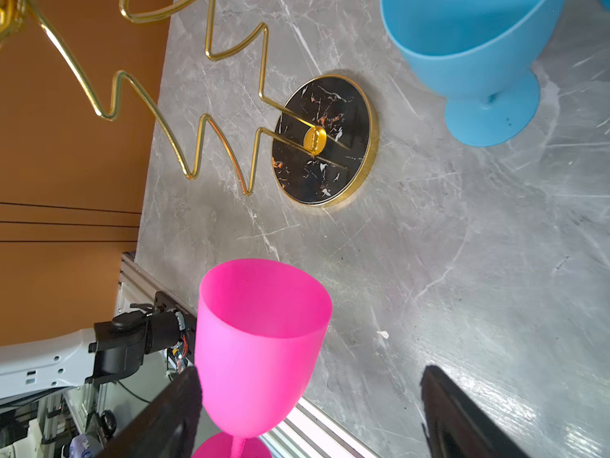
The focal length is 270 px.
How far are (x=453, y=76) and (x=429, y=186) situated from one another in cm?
15.3

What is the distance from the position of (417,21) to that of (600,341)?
257mm

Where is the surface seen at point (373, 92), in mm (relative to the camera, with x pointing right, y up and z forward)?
(82, 153, 324)

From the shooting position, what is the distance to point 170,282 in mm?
588

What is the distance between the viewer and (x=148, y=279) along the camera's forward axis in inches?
25.38

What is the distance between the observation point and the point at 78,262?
26.35 inches

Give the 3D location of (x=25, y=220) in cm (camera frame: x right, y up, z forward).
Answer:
(-57.9, 1.7, 58.0)

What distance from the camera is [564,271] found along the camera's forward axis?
219 millimetres

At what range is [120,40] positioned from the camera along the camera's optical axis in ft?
2.057

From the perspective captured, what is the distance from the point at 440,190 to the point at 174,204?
52.4cm

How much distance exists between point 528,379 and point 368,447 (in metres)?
0.182

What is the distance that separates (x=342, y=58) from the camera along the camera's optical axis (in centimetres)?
35.1

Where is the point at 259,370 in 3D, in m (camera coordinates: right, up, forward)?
(-0.024, -0.068, 0.144)

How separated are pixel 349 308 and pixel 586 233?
225 mm

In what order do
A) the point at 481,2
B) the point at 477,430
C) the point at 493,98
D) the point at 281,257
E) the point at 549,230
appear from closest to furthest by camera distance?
the point at 477,430 < the point at 481,2 < the point at 549,230 < the point at 493,98 < the point at 281,257

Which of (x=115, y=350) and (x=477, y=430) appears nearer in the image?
(x=477, y=430)

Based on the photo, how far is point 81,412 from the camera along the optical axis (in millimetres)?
856

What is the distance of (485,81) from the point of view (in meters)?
0.146

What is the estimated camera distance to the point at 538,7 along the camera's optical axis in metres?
0.105

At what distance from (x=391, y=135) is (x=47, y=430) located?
144.2cm

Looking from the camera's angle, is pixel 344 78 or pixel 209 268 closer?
pixel 344 78

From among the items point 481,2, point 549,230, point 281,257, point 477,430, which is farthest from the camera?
point 281,257

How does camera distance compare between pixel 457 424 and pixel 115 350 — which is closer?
pixel 457 424
